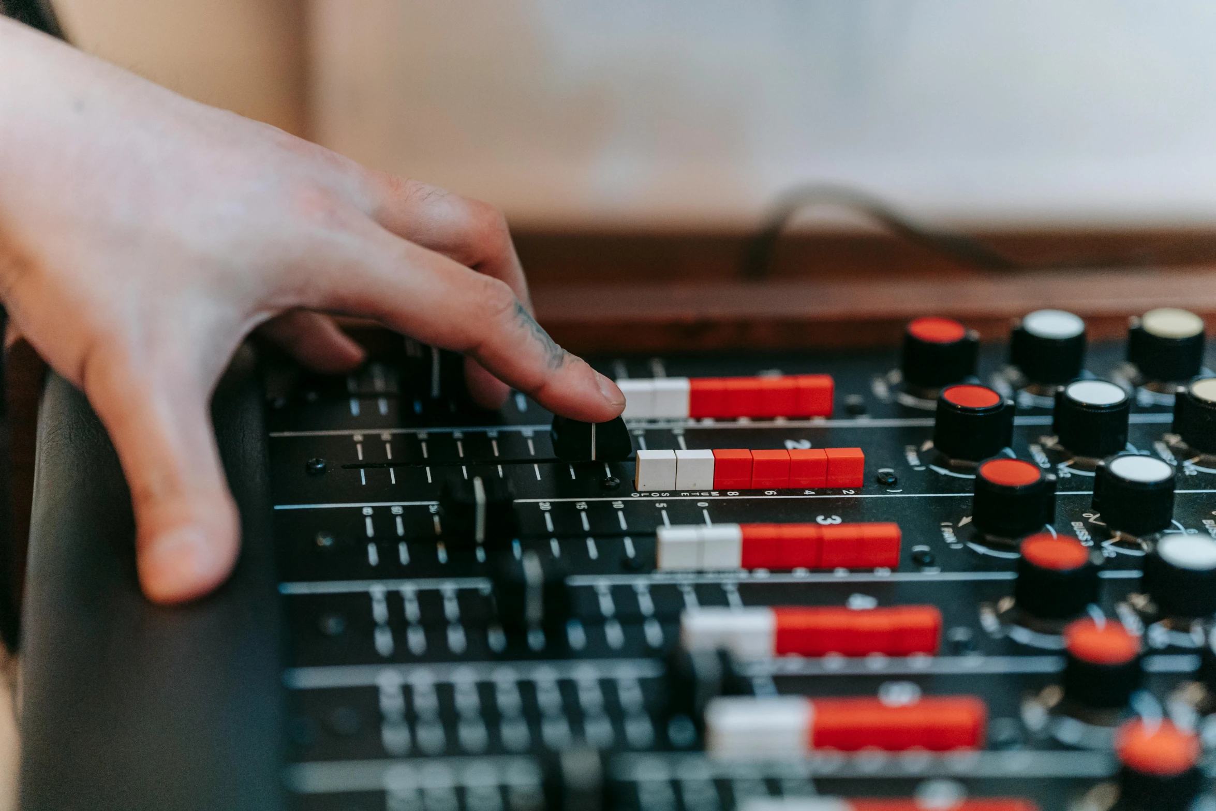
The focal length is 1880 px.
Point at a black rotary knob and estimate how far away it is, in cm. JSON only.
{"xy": [1055, 576], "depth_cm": 36.4}
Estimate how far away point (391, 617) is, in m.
0.37
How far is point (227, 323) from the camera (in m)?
0.39
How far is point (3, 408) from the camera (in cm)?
47.9
